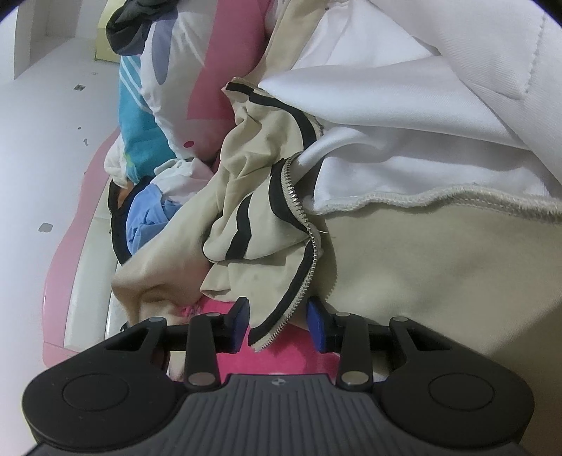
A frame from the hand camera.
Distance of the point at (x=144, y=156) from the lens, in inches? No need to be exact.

22 in

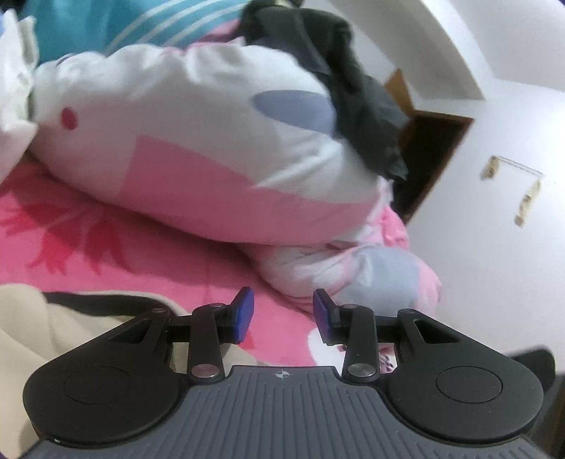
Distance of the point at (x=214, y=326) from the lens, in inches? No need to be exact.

3 in

